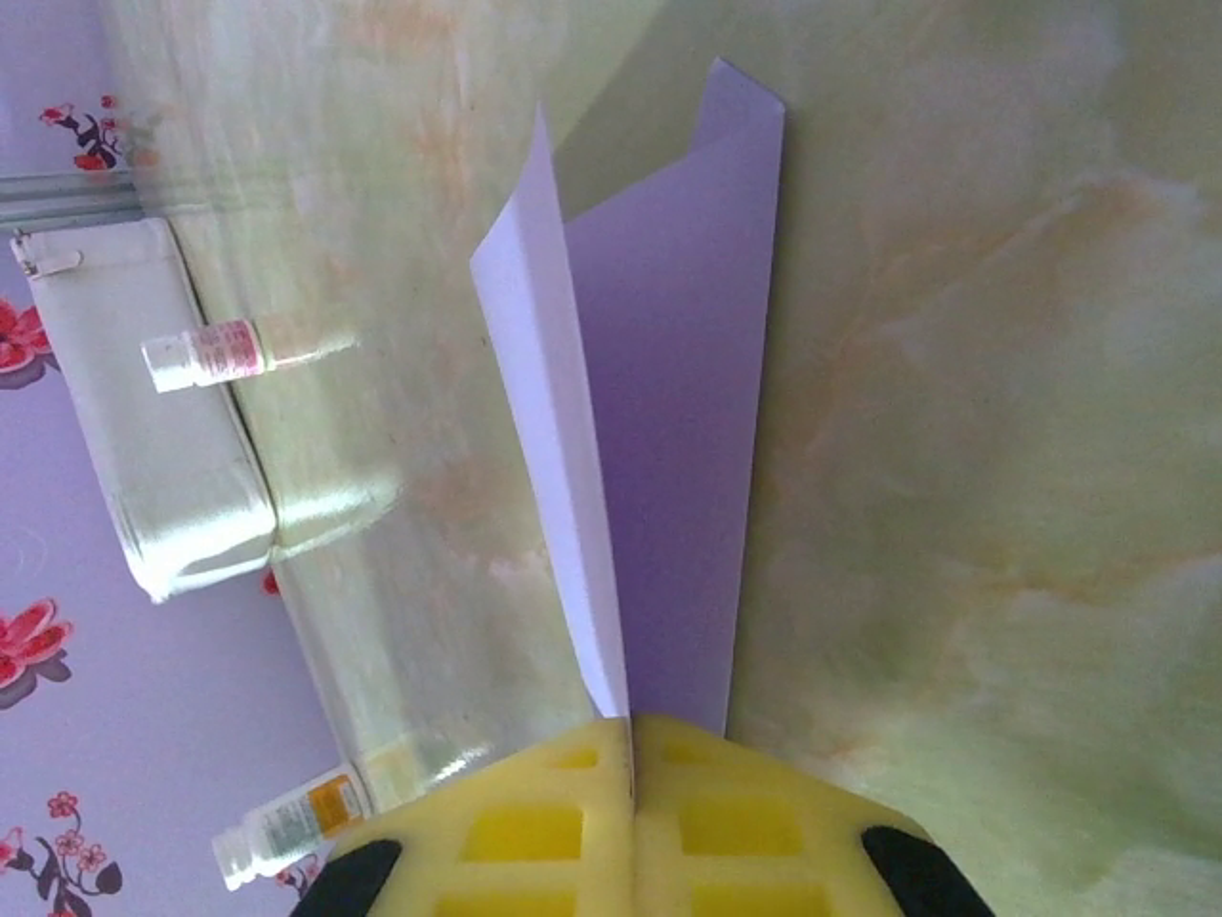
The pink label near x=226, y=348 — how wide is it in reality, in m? 0.028 m.
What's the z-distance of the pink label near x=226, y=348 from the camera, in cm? 37.4 cm.
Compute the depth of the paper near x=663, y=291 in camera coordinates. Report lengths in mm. 92 mm.
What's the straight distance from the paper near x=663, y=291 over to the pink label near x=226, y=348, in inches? 13.8 in.
